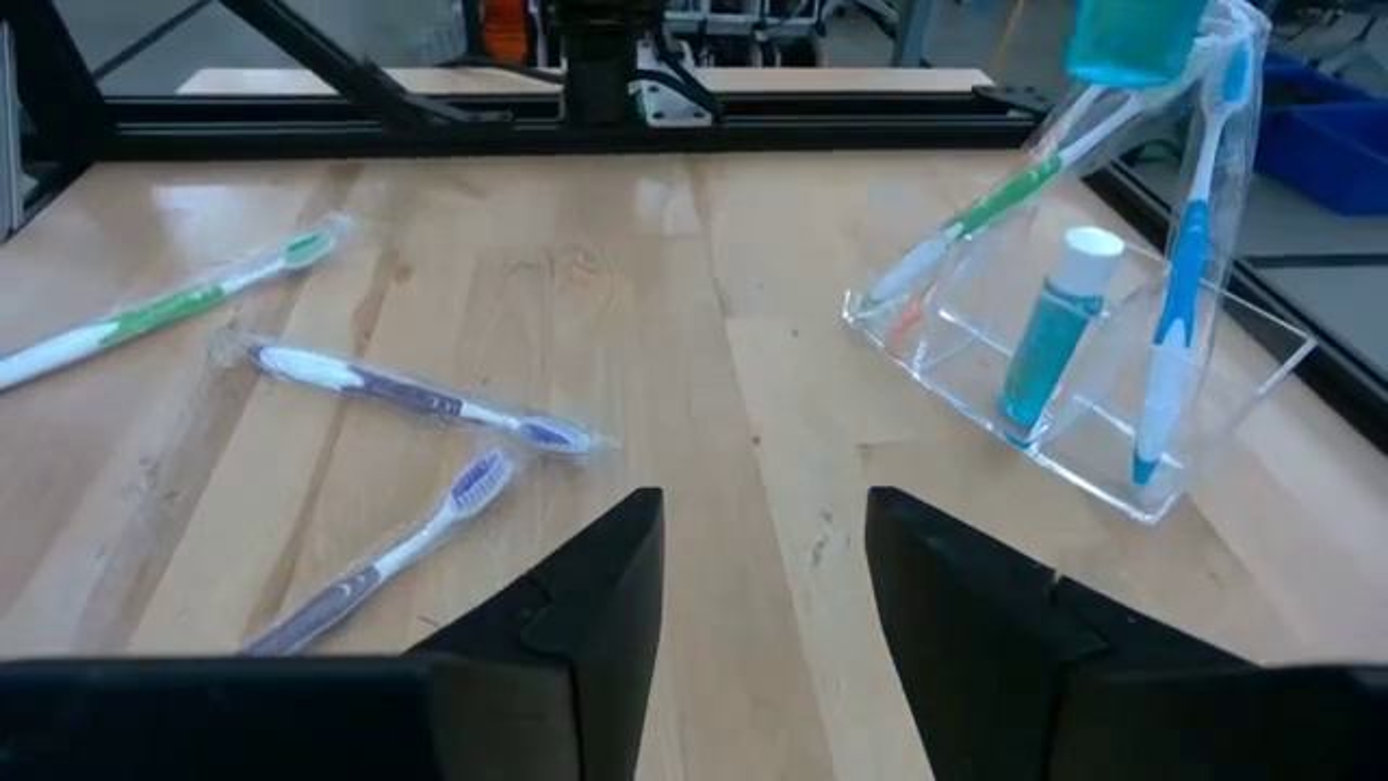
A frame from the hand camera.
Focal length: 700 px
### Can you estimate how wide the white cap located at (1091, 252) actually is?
2 cm

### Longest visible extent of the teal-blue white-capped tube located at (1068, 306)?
9 cm

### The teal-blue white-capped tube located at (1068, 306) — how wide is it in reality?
2 cm

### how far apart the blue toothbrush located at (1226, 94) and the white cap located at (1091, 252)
8 cm

